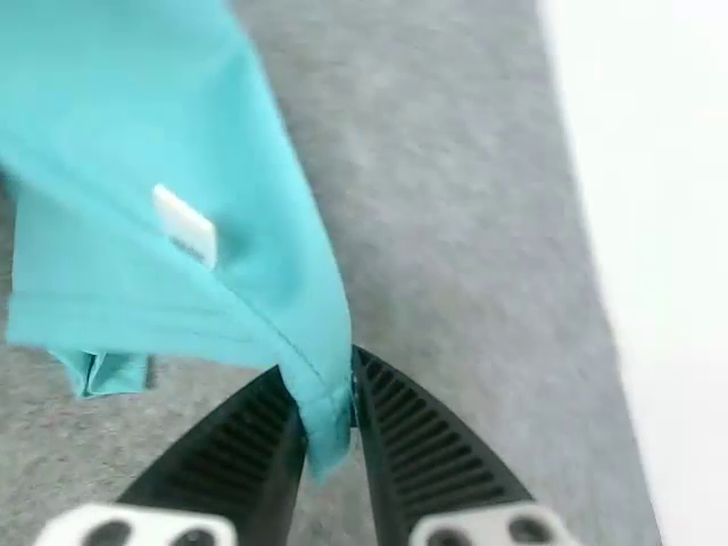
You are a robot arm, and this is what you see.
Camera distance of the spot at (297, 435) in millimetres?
108 mm
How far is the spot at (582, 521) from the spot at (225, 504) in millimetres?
398 mm
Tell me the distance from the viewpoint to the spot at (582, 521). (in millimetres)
398 mm
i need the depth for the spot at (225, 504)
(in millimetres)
81 mm
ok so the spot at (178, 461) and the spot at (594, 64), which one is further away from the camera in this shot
the spot at (594, 64)
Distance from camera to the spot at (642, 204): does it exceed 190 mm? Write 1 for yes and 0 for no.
1
